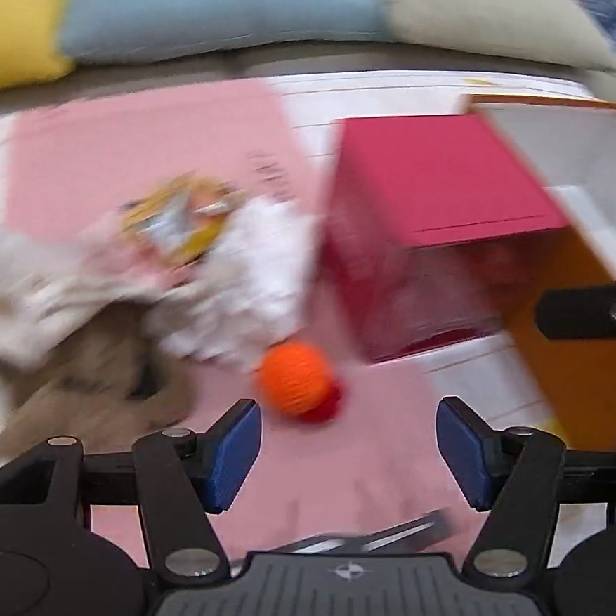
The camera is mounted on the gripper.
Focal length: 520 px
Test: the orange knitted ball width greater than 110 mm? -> No.
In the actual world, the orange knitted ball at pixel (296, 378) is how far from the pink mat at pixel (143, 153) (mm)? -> 281
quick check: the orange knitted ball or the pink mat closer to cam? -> orange knitted ball
